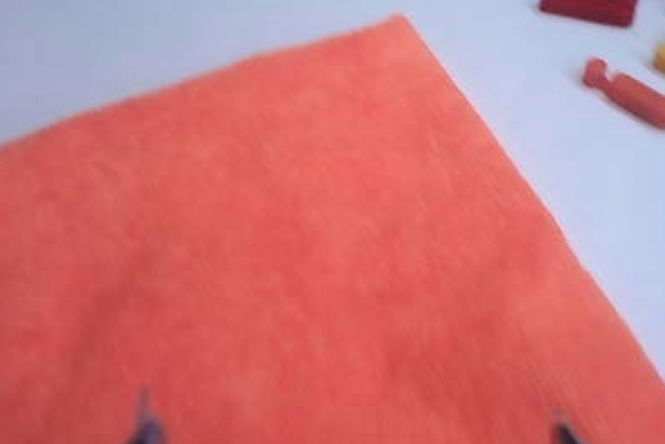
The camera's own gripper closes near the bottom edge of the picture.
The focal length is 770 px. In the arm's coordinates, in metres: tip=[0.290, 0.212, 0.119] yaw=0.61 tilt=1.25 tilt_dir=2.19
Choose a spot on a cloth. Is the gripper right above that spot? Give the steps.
Cloth: at (289, 244)
Spot straight below the gripper: below the image
Error right in the image: about -0.028 m
Error up in the image: about 0.068 m
Image right, in the arm's axes = (cos(yaw), sin(yaw)) = (cos(0.61), sin(0.61)) = (0.820, 0.573)
Image up, in the arm's axes = (-sin(yaw), cos(yaw)) = (-0.573, 0.820)
Move = error right * image right + error up * image up = -0.028 * (0.820, 0.573) + 0.068 * (-0.573, 0.820) = (-0.062, 0.040) m
New position = tip + move = (0.290, 0.212) + (-0.062, 0.040) = (0.228, 0.252) m
Distance to move = sqrt((-0.062)^2 + 0.040^2) = 0.074 m
Lined up (within 0.02 m)? 0.074 >= 0.02, so no
